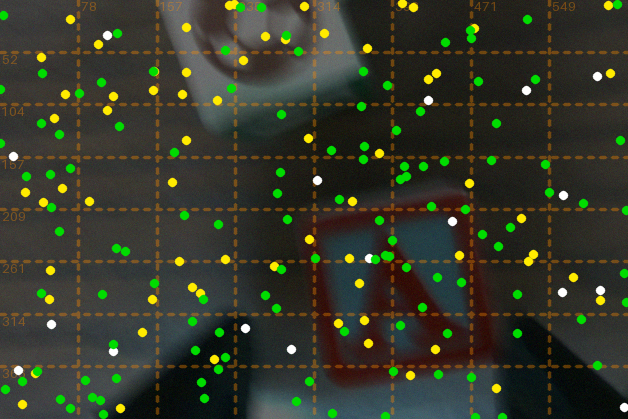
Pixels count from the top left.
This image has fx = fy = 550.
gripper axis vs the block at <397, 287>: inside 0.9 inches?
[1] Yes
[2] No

[1] Yes

